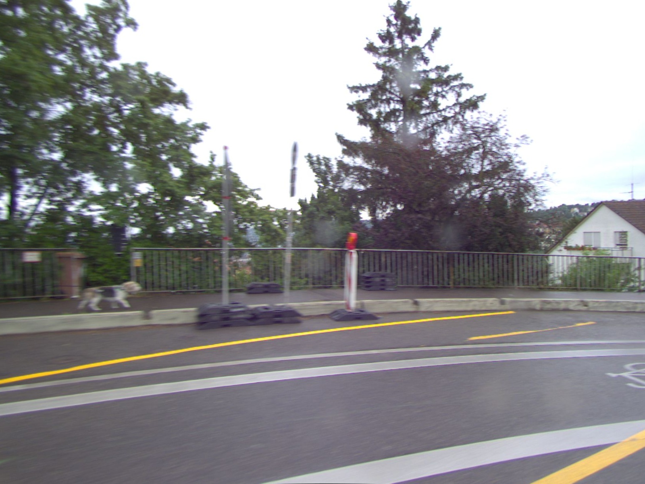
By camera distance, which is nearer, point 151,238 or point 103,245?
point 103,245

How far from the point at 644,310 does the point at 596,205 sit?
2992cm

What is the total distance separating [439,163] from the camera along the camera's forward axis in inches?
417

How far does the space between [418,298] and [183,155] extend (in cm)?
655

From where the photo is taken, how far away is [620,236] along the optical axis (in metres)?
32.2

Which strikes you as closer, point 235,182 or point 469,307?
point 469,307

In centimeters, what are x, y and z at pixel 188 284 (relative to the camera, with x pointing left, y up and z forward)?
(337, -102, 1002)

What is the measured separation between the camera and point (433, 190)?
36.2ft

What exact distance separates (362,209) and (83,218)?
795 cm

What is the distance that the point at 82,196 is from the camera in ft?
34.4

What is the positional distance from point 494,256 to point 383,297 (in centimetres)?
675

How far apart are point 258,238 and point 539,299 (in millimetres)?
9790

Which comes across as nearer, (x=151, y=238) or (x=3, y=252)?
(x=3, y=252)

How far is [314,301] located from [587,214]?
3716cm

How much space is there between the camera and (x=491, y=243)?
11.5 metres

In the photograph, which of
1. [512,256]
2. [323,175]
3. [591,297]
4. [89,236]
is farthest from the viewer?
[323,175]

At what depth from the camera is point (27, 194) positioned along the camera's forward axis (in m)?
12.3

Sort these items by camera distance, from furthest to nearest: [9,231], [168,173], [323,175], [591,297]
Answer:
[323,175] > [168,173] > [591,297] > [9,231]

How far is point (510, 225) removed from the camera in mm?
11241

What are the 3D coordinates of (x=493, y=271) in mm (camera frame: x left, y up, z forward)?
(-5122, -846, 11806)

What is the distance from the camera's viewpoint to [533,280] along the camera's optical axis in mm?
11565

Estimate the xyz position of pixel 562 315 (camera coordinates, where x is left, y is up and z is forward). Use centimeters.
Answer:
(-474, -139, 774)

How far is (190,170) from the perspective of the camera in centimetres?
971
